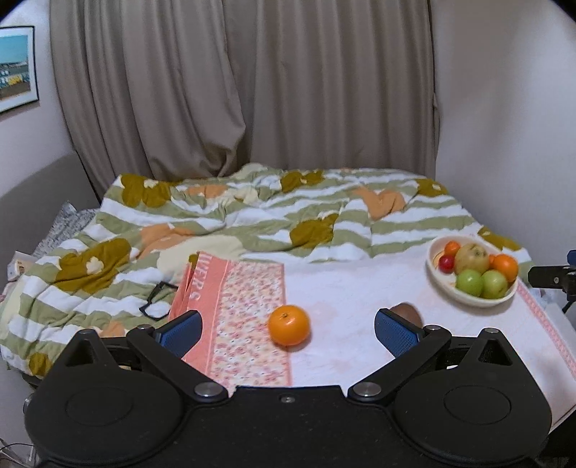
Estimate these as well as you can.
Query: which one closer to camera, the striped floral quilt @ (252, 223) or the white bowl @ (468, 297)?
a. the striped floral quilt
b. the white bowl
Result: b. the white bowl
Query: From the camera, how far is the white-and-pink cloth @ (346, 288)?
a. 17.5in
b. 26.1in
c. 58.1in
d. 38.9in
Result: a. 17.5in
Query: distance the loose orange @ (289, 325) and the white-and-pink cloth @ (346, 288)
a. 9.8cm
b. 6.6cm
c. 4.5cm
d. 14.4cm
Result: d. 14.4cm
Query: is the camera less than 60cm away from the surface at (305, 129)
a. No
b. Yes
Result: a. No
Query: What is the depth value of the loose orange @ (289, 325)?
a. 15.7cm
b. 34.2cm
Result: b. 34.2cm
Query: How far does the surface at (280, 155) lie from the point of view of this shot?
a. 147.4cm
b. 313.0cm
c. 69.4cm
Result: a. 147.4cm
